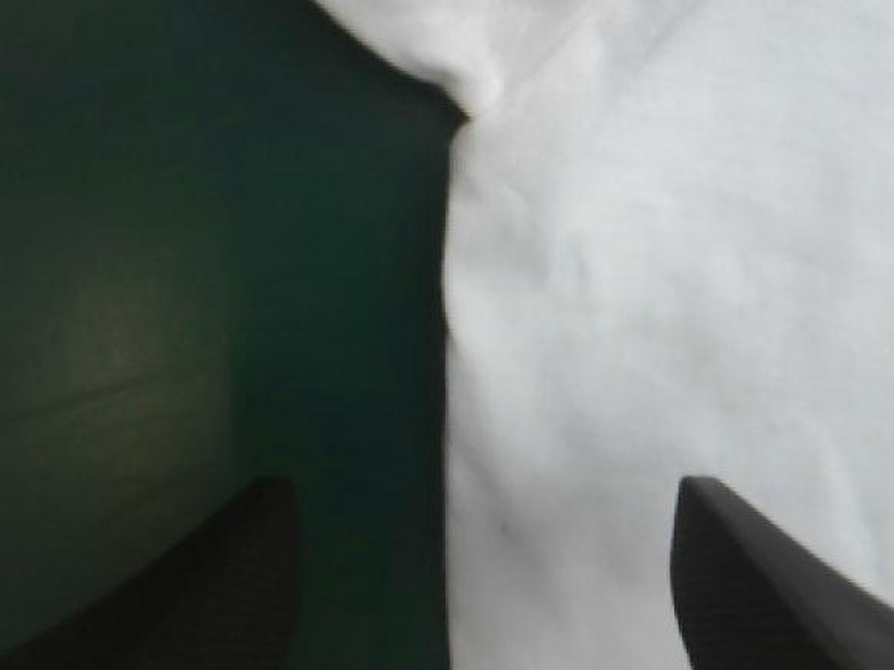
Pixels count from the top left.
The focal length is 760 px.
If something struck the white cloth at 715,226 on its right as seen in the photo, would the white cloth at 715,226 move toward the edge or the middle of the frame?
The middle.

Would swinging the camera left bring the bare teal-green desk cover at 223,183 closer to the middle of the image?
Yes.

